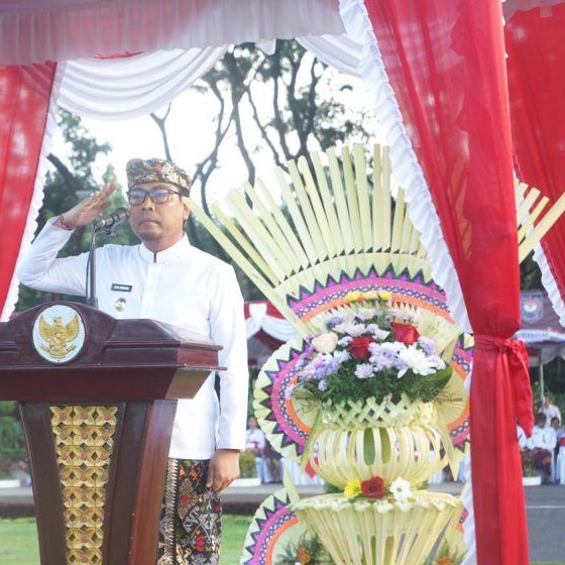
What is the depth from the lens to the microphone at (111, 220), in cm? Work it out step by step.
Edges: (94, 229), (127, 209)
Actual size parallel to the image plane ≈ 11.3 cm
Size in pixels = √((127 - 94)² + (229 - 209)²) = 39 px
Focal length ≈ 1180 px
Depth = focal length · actual size / size in pixels = 1180 · 11.3 / 39 = 341.9 cm
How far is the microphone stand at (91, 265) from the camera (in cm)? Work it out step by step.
Edges: (93, 223), (92, 307)
Actual size parallel to the image plane ≈ 24.3 cm
Size in pixels = √((93 - 92)² + (307 - 223)²) = 84 px
Depth = focal length · actual size / size in pixels = 1180 · 24.3 / 84 = 341.4 cm
